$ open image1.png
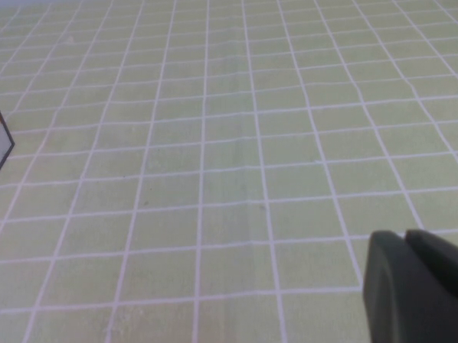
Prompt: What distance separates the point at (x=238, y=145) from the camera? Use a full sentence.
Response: Looking through the camera, the point at (x=238, y=145) is about 416 millimeters away.

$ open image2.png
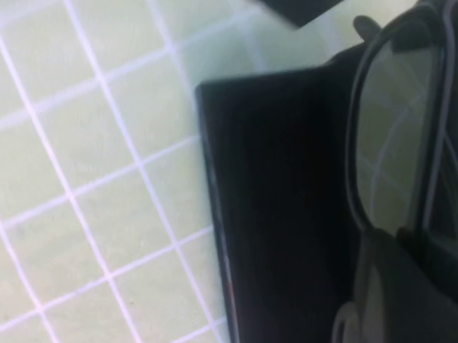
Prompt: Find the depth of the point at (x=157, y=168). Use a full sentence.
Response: Looking through the camera, the point at (x=157, y=168) is about 247 millimeters away.

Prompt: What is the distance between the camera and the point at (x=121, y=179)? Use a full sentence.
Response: The photo places the point at (x=121, y=179) at a depth of 246 millimeters.

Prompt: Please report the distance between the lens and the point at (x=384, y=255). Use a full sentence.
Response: The camera's distance to the point at (x=384, y=255) comes out to 104 millimeters.

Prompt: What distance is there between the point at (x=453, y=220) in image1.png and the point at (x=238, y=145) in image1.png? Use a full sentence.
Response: A string stretched from the point at (x=453, y=220) in image1.png to the point at (x=238, y=145) in image1.png would measure 183 millimeters.

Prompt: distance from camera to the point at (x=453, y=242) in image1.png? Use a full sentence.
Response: In camera coordinates, the point at (x=453, y=242) in image1.png has a depth of 310 millimeters.

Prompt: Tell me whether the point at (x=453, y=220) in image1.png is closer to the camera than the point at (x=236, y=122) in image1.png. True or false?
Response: True.

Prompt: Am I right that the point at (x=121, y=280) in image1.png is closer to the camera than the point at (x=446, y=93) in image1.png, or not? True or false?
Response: True.

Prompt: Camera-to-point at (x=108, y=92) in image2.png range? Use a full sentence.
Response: The point at (x=108, y=92) in image2.png is at a depth of 246 millimeters.

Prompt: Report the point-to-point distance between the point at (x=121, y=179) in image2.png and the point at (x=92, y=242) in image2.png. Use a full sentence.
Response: Measured point to point, the point at (x=121, y=179) in image2.png and the point at (x=92, y=242) in image2.png are 37 millimeters apart.

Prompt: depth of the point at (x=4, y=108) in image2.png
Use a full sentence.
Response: The z-distance from the camera to the point at (x=4, y=108) in image2.png is 243 millimeters.

